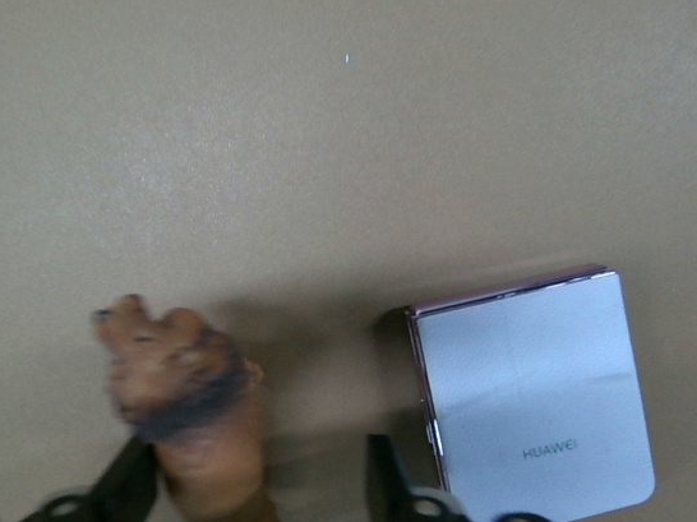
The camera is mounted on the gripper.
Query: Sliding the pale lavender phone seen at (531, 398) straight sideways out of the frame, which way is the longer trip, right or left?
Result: left
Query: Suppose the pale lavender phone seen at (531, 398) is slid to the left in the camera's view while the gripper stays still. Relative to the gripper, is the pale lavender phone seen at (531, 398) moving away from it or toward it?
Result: toward it
